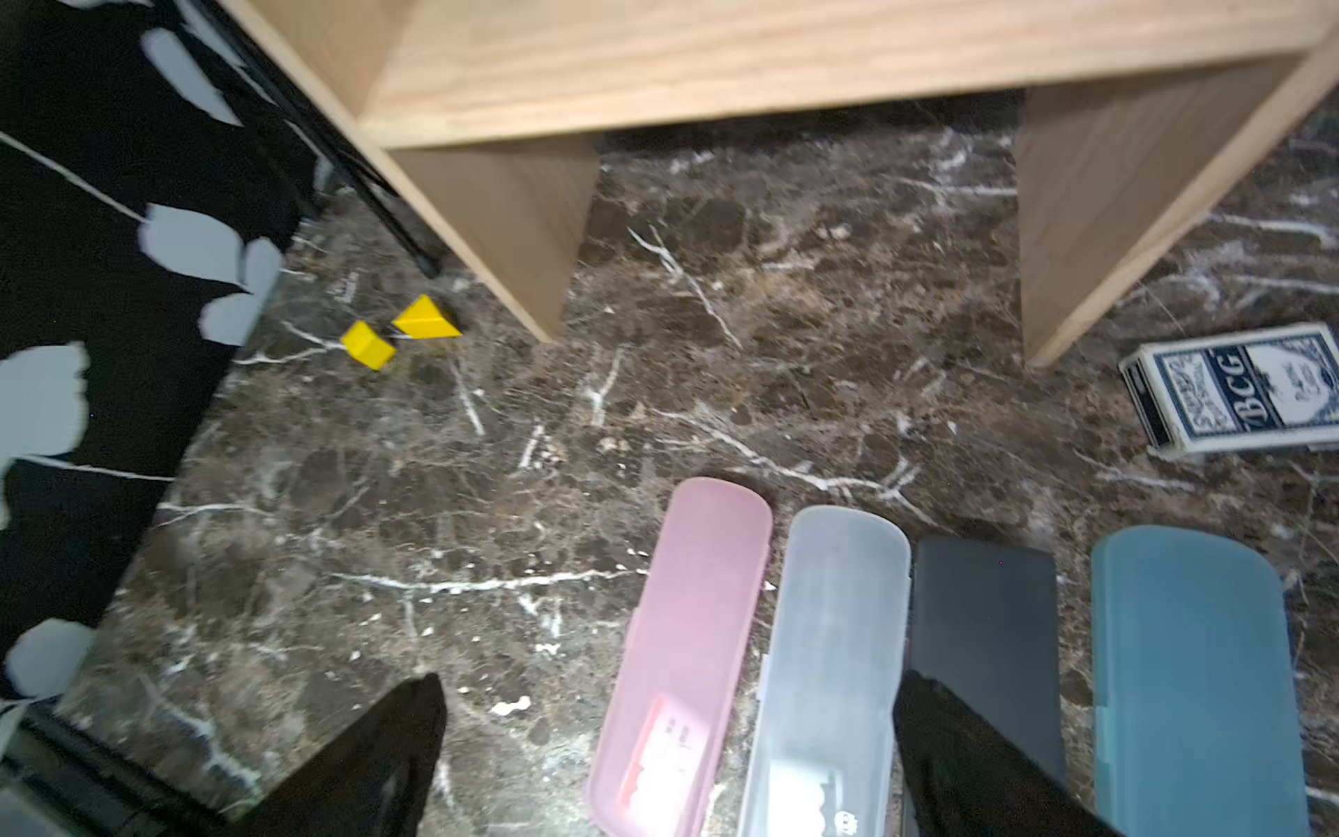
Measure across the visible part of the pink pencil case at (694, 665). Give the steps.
Physical size ≈ 7.8 cm
Opposite edges: (624, 647), (739, 677)
Size in pixels = √((739 - 624)² + (677 - 647)²) = 119 px
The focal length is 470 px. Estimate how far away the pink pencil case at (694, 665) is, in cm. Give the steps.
Depth = focal length × physical size / size in pixels = 470 × 7.8 / 119 = 30.8 cm
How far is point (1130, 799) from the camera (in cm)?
23.5
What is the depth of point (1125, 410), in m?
0.30
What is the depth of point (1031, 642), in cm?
25.7
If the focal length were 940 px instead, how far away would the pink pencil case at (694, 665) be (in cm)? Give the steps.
Depth = focal length × physical size / size in pixels = 940 × 7.8 / 119 = 61.6 cm
